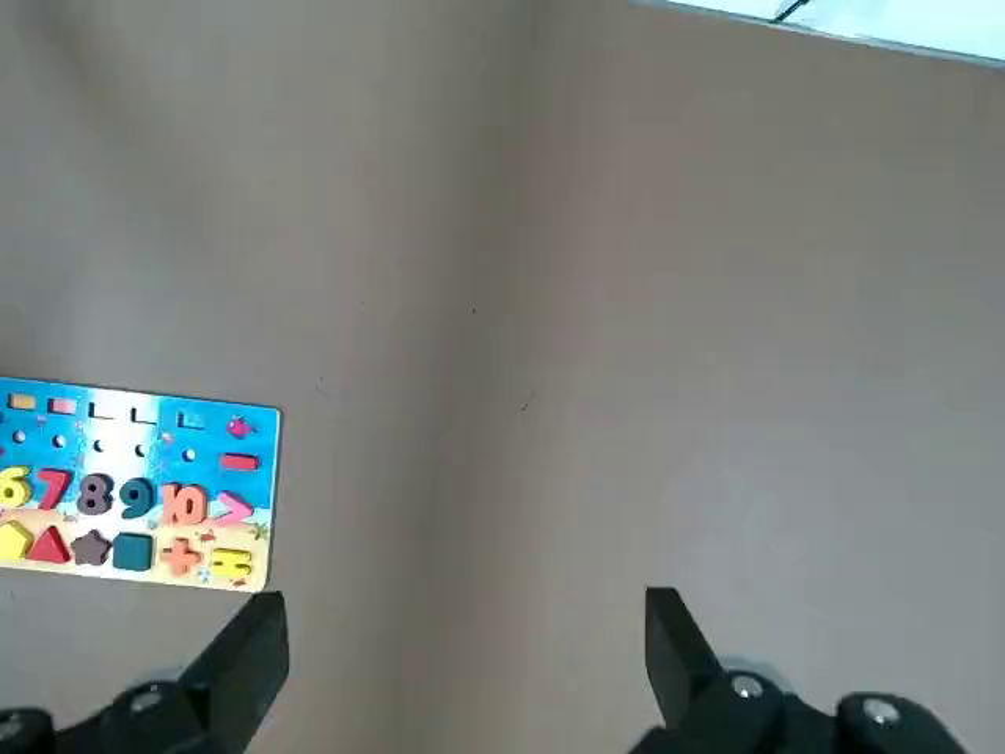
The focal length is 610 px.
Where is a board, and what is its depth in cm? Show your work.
Pixel: (131, 486)
Opposite edges: (124, 578), (143, 394)
Apparent span = √((143 - 124)² + (578 - 394)²) = 185 px
True span ≈ 17.8 cm
Depth = focal length · true span / apparent span = 610 · 17.8 / 185 = 58.7 cm
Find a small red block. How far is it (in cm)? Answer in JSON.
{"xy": [51, 550], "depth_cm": 57.0}
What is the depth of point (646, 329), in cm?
57.4
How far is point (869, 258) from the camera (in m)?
0.574
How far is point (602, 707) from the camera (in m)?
0.596
